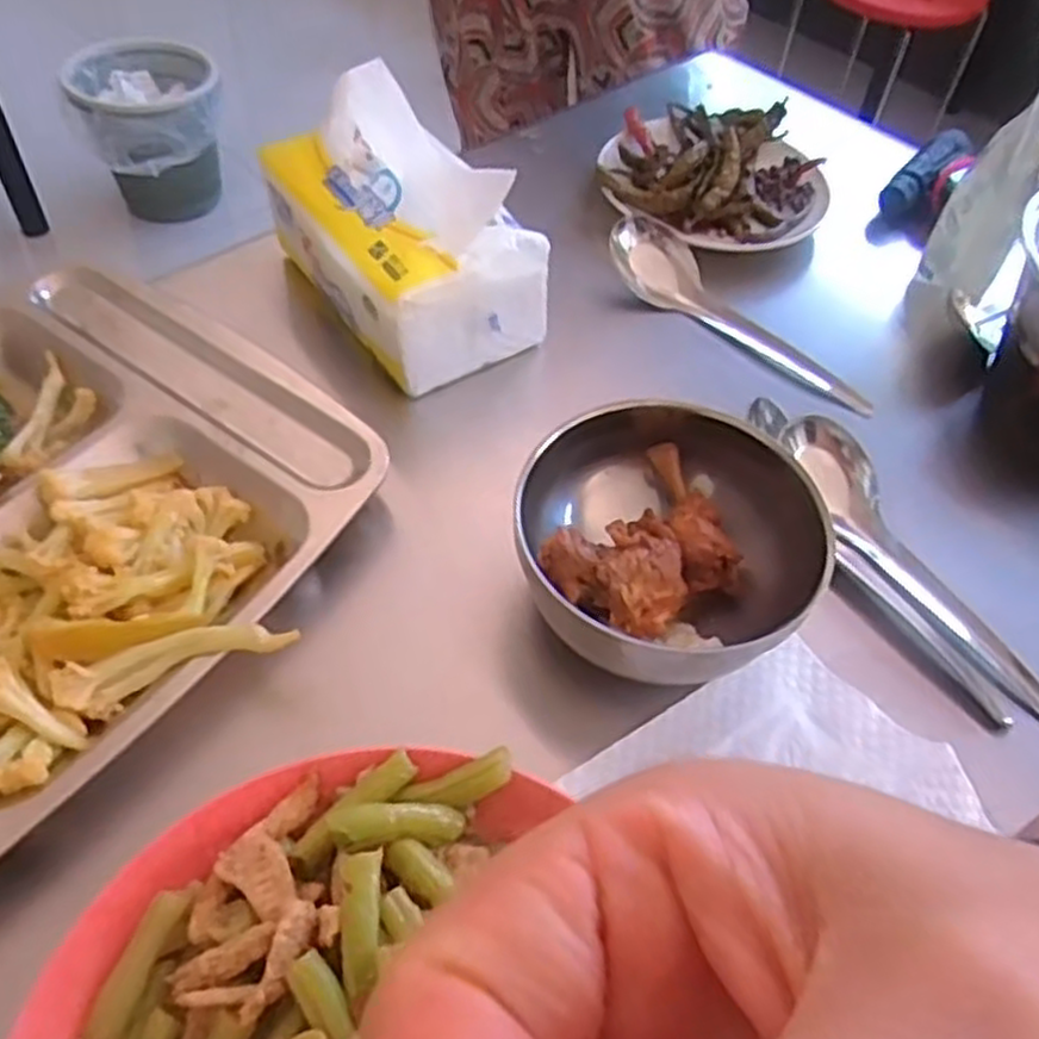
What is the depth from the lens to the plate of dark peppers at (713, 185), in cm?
56.2
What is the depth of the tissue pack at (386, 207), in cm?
45.9
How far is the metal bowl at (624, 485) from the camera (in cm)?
36.8
